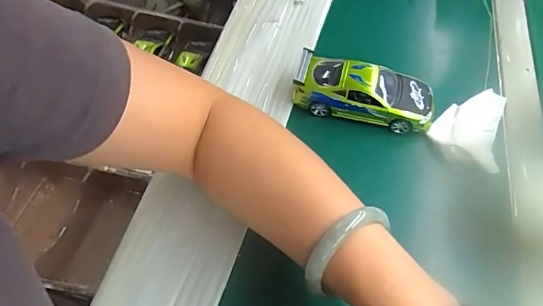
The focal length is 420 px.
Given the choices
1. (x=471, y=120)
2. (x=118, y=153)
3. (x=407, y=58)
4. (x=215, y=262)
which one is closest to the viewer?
(x=118, y=153)

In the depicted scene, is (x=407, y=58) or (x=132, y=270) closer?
(x=132, y=270)

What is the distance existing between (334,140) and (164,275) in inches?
7.01

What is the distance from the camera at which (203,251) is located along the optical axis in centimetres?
31.6

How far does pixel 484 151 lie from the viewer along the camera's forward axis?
1.161 feet

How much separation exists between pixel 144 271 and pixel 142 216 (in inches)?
1.57

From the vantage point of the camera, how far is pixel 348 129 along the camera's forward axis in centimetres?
38.7

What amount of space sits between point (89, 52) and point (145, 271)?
0.518 feet

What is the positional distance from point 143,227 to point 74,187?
34.9cm

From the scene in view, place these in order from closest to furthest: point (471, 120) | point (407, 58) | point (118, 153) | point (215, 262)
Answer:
point (118, 153) → point (215, 262) → point (471, 120) → point (407, 58)

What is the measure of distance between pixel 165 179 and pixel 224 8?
0.539 m

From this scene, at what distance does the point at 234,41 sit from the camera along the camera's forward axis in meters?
0.447

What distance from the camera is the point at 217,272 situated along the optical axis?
0.308 meters

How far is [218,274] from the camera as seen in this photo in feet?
1.008

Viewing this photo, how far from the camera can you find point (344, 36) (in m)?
0.526

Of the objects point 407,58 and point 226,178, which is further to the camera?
point 407,58

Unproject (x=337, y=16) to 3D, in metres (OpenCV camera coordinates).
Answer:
(0.087, -0.179, 0.537)

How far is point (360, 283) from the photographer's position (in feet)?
0.712

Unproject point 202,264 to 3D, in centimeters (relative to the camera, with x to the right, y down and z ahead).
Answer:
(-4.6, 7.8, 31.3)

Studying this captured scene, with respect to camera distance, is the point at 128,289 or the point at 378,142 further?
the point at 378,142

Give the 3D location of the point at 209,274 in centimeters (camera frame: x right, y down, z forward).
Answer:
(-4.1, 8.4, 30.9)

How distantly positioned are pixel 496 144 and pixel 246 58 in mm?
264

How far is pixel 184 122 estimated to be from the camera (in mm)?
287
